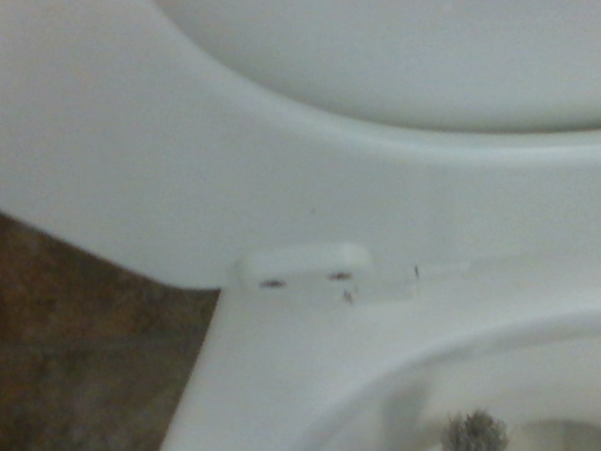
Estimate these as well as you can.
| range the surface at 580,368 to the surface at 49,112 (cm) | 31.6 |
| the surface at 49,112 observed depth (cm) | 21.8 |
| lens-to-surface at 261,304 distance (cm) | 34.3 |
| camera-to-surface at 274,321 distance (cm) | 34.1 |
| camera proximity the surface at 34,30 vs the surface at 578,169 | surface at 34,30 |
